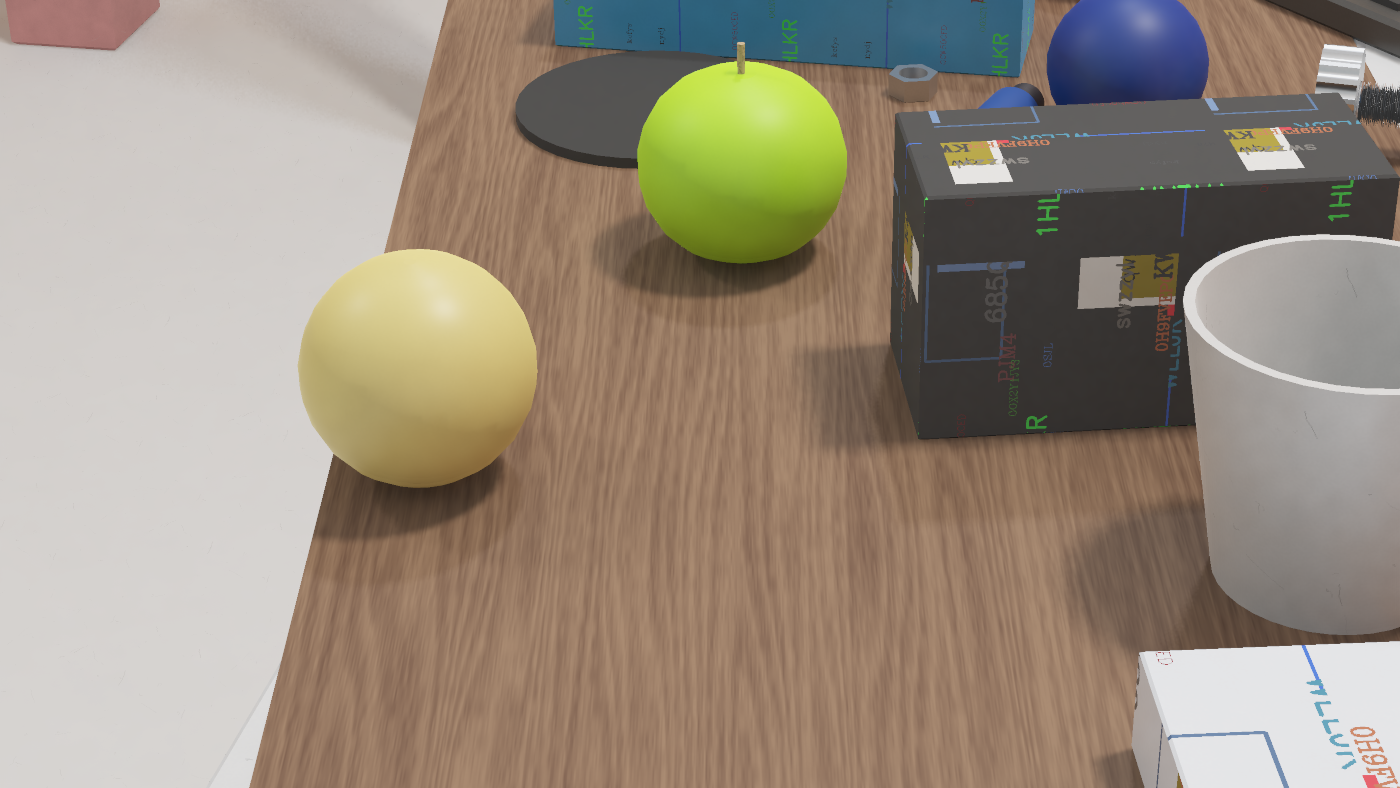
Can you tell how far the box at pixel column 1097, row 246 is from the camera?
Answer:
29.2in
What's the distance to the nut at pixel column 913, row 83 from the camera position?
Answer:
38.5in
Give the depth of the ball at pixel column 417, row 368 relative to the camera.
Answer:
27.9in
